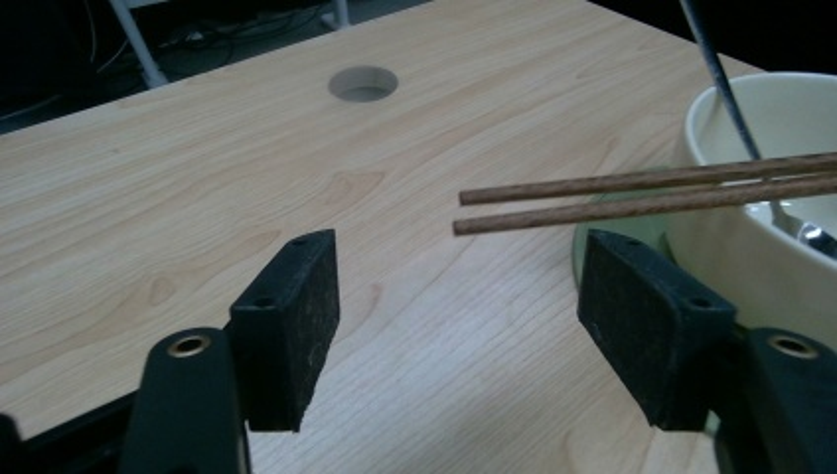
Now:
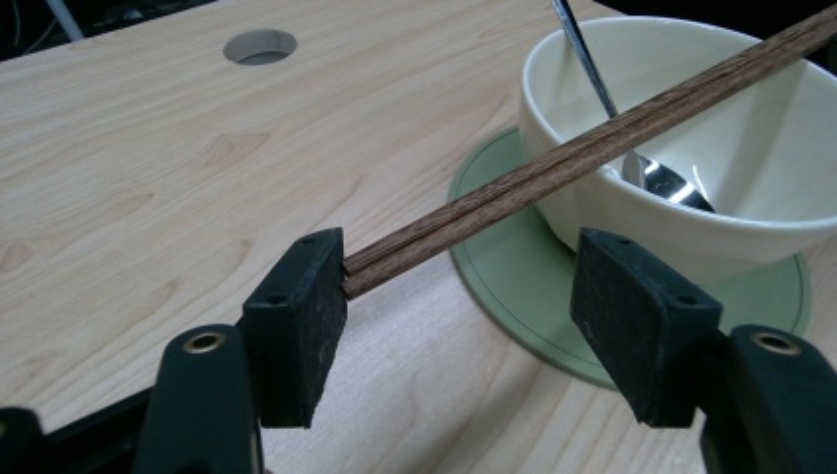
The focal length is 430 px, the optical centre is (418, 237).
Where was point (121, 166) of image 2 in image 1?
[246, 202]
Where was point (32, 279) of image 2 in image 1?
[179, 314]
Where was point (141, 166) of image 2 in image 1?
[265, 203]
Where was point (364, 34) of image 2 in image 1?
[462, 72]
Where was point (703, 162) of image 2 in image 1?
out of view
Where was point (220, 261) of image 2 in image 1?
[353, 305]
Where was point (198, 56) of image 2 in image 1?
[305, 92]
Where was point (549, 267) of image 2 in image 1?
hidden
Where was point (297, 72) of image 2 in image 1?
[402, 110]
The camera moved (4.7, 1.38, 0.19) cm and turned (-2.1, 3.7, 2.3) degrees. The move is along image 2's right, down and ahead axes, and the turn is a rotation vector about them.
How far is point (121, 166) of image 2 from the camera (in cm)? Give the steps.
In image 1: (246, 202)
Lens distortion: small
Without the rotation = (246, 202) rotated by (2.1, -3.7, -2.3) degrees = (211, 193)
Disparity in x = 211 - 121 = 90 px
Pixels from centre = 211 - 418 = -207 px
Depth = (focal length * move right - pixels from centre * move ahead) / disparity = (430 * 4.7 - (-207) * 0.19) / 90 = (2021 - (-39.33)) / 90 = 2060.33 / 90 = 22.9 cm
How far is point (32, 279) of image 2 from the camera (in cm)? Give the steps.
In image 1: (179, 314)
Lens distortion: small
Without the rotation = (179, 314) rotated by (2.1, -3.7, -2.3) degrees = (146, 311)
Disparity in x = 146 - 32 = 114 px
Pixels from centre = 146 - 418 = -272 px
Depth = (focal length * move right - pixels from centre * move ahead) / disparity = (430 * 4.7 - (-272) * 0.19) / 114 = (2021 - (-51.68)) / 114 = 2072.68 / 114 = 18.2 cm
